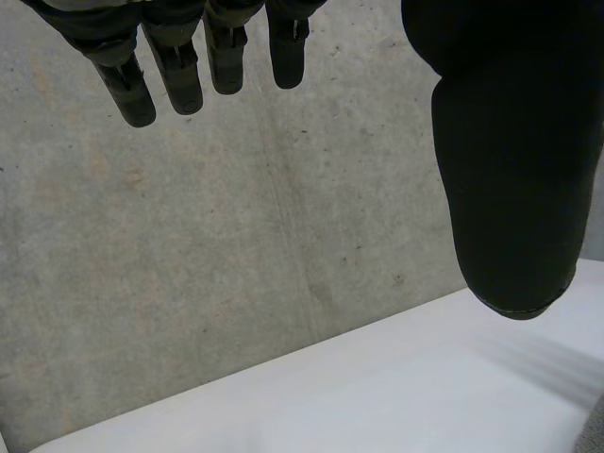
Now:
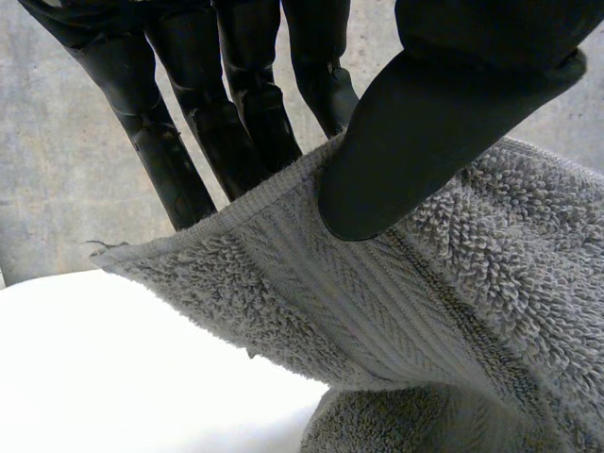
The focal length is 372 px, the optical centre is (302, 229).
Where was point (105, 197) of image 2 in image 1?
[103, 348]
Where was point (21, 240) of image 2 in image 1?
[23, 408]
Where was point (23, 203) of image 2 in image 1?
[22, 371]
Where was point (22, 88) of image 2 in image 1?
[12, 264]
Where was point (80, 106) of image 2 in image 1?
[70, 268]
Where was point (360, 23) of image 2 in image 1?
[322, 139]
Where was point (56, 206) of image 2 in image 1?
[55, 367]
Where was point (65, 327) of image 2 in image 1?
out of view
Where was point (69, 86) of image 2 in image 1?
[57, 252]
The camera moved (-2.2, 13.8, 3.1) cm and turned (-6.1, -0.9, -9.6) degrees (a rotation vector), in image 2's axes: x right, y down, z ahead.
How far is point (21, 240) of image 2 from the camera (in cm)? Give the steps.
Same point in image 1: (23, 408)
Lens distortion: small
Corrected for the turn = (23, 408) rotated by (6.1, 0.9, 9.6) degrees = (21, 315)
Shift in y = 315 - 240 = 75 px
Pixels from centre = 315 - 229 = 86 px
Depth = (focal length · move down - pixels from centre · move ahead) / shift = (372 · 13.8 - 86 · 3.1) / 75 = (5133.6 - 266.6) / 75 = 4867 / 75 = 64.9 cm
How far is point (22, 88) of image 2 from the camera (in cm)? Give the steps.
Same point in image 1: (12, 264)
Lens distortion: small
Corrected for the turn = (12, 264) rotated by (6.1, 0.9, 9.6) degrees = (22, 176)
Shift in y = 176 - 88 = 88 px
Pixels from centre = 176 - 229 = -53 px
Depth = (focal length · move down - pixels from centre · move ahead) / shift = (372 · 13.8 - (-53) · 3.1) / 88 = (5133.6 - (-164.3)) / 88 = 5297.9 / 88 = 60.2 cm
